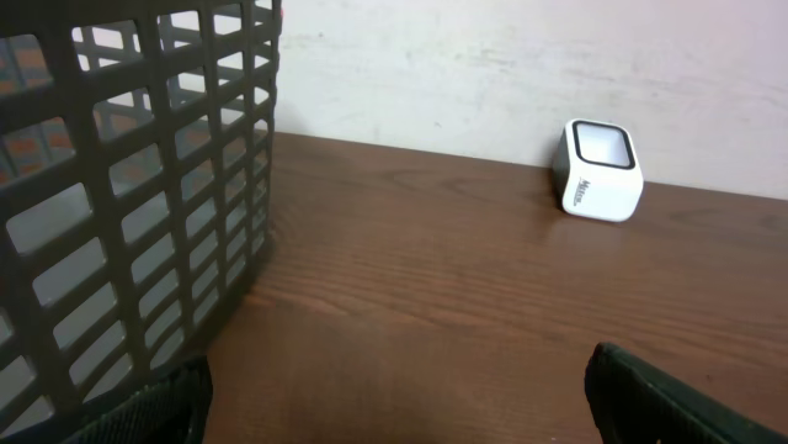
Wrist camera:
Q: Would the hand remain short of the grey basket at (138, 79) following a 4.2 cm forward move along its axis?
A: Yes.
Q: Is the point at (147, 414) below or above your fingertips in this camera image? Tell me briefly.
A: In the camera image, the point at (147, 414) is below the fingertips.
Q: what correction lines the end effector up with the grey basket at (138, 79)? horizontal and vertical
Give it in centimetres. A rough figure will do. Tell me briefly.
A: 9 cm left and 6 cm up, then it's aligned.
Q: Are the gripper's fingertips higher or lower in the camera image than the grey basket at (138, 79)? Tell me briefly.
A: The gripper's fingertips are lower in the camera image.
